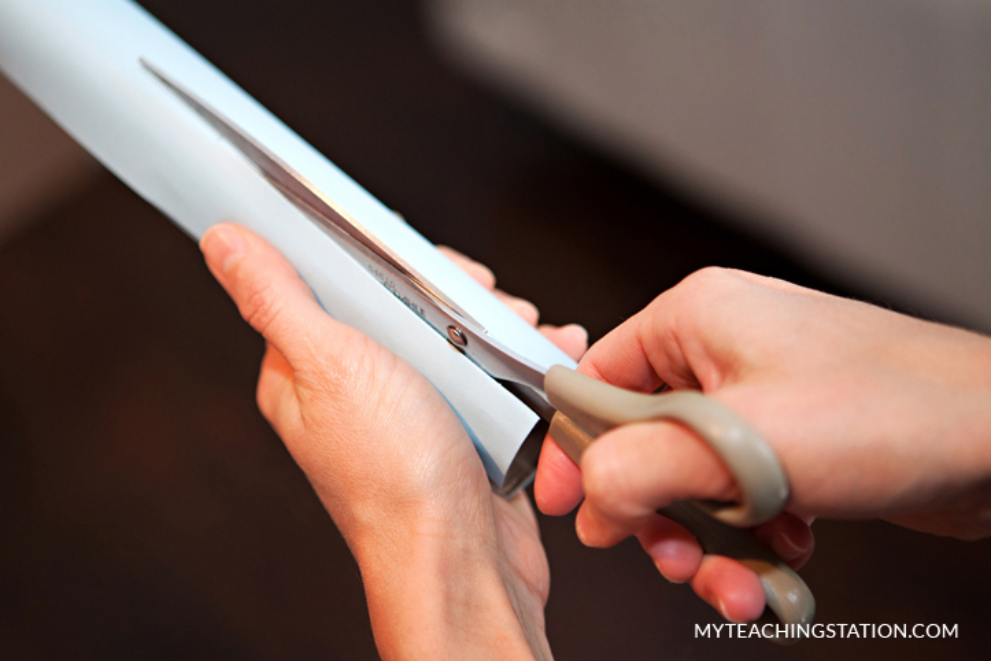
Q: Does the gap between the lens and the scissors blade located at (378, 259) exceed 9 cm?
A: yes
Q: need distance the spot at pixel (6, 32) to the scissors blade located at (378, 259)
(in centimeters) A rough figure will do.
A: approximately 16 cm
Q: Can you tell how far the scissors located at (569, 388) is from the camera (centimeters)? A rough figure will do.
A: approximately 17 cm
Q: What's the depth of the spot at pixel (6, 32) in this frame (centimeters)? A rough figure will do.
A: approximately 25 cm
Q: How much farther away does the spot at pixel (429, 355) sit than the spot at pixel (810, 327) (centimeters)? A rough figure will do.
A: approximately 5 cm
